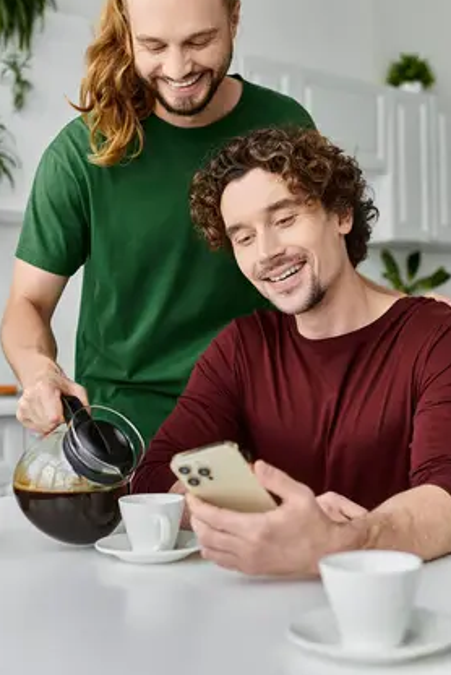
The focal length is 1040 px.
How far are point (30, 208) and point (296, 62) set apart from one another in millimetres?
3208

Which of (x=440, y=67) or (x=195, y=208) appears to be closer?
(x=195, y=208)

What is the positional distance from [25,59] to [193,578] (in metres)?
2.74

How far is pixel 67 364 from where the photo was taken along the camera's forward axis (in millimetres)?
4057

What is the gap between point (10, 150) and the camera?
3465mm

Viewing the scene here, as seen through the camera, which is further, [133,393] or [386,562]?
[133,393]

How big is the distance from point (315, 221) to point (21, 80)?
2.20 metres

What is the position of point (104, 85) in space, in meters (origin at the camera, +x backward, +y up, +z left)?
(-1.81, 0.44, 0.21)

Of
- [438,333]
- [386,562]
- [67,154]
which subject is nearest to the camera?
[386,562]

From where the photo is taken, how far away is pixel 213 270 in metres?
1.90

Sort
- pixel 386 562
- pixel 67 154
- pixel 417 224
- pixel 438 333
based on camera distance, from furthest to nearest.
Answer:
pixel 417 224 > pixel 67 154 > pixel 438 333 > pixel 386 562

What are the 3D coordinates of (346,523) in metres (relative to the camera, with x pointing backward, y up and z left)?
(-1.03, -0.18, -0.12)

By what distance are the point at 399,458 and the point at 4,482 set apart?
6.66 feet

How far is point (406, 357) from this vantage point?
1438mm

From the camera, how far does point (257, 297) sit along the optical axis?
6.40 feet

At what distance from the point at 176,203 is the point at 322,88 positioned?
2.83 m

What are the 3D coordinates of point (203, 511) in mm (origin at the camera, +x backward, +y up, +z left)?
(-960, -161, 20)

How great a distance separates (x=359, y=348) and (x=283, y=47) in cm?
360

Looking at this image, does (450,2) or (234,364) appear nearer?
(234,364)

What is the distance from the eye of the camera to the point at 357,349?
1.49 metres

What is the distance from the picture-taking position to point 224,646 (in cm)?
83

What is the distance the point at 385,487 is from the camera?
1.43 meters

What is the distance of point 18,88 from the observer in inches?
137
